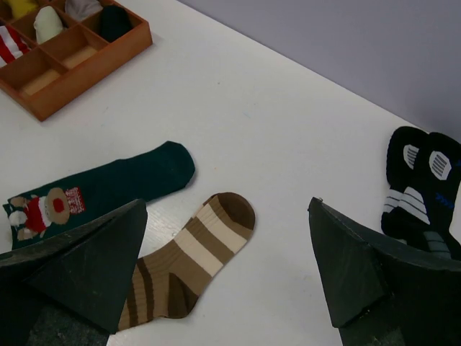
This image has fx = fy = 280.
Would you say the brown striped sock at (171, 277) is less than 20 inches from the gripper's fingertips? Reply YES or NO.
YES
Compute the distance along the gripper's forward axis from the finger tips to the dark green sock at (61, 205).
approximately 5.3 inches
Where does the dark green sock at (61, 205) sit, left or right, with respect to the gripper?
left
